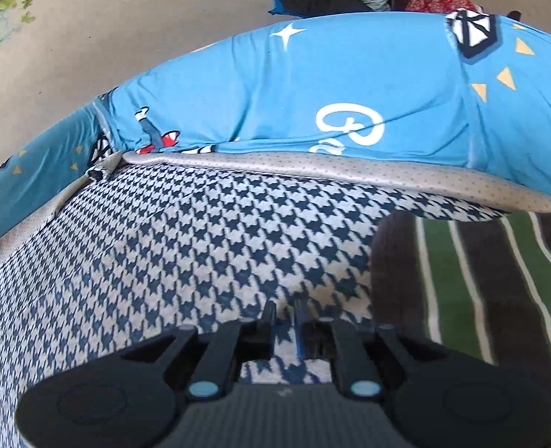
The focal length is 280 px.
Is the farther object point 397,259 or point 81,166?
point 81,166

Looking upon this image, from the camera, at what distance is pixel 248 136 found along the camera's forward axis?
357 millimetres

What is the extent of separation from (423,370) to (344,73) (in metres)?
0.28

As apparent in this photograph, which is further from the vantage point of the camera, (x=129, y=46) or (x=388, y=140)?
(x=129, y=46)

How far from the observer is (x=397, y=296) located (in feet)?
0.49

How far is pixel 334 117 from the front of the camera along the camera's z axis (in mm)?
279

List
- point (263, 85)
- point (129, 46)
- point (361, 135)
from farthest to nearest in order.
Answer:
point (129, 46), point (263, 85), point (361, 135)

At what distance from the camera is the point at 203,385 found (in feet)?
0.19

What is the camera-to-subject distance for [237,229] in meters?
0.25

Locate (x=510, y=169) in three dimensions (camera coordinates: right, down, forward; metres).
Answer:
(0.218, -0.056, 0.182)

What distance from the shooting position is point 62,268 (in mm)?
277

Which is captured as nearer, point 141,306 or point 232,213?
point 141,306

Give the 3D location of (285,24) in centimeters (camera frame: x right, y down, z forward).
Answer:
(1.0, -24.9, 27.4)

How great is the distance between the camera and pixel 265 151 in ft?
1.07

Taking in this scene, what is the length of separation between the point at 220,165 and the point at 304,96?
0.13 metres

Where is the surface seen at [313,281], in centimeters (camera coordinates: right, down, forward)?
(2.6, 3.9, 18.1)

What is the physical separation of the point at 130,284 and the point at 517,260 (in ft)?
1.05

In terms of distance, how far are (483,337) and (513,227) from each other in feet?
0.34

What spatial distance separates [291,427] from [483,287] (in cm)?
15.5

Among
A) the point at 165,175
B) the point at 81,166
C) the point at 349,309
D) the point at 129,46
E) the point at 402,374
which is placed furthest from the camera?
the point at 129,46

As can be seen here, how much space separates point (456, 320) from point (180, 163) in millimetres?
382

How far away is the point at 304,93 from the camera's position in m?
0.29

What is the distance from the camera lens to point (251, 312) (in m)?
0.18
